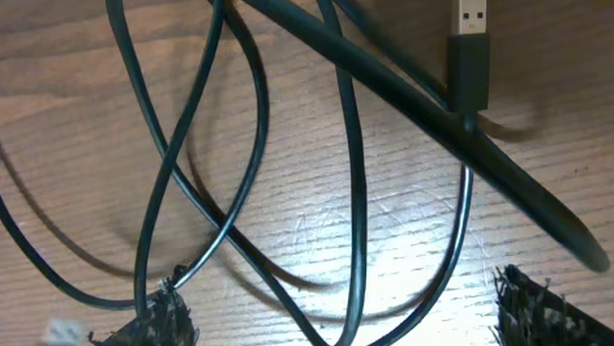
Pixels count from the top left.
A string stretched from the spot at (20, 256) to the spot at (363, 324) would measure 18.7 centimetres.
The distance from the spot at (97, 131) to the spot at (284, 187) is 9.8 centimetres.
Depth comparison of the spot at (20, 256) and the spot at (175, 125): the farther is the spot at (20, 256).
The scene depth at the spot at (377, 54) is 16.8 centimetres.
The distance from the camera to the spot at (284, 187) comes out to 18.8 centimetres.
